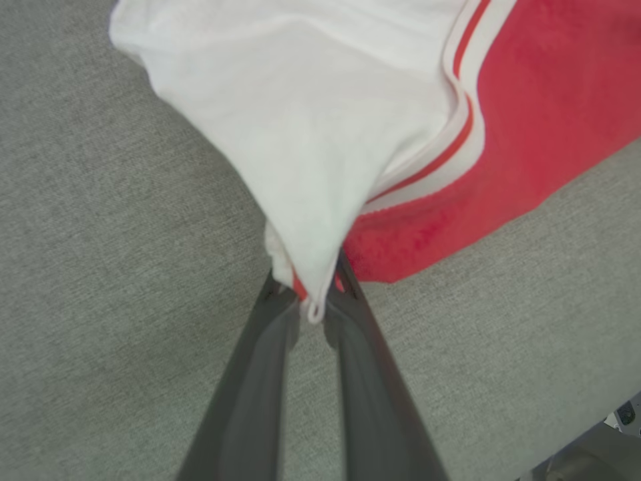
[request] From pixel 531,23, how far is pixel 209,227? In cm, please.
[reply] 16.4 centimeters.
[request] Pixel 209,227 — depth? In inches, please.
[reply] 5.0 inches.
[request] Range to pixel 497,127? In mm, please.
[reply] 140 millimeters.
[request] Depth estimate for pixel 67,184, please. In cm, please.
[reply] 11.8 centimeters.
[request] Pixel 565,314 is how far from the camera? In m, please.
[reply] 0.166 meters.
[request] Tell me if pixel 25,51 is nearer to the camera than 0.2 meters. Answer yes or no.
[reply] Yes.
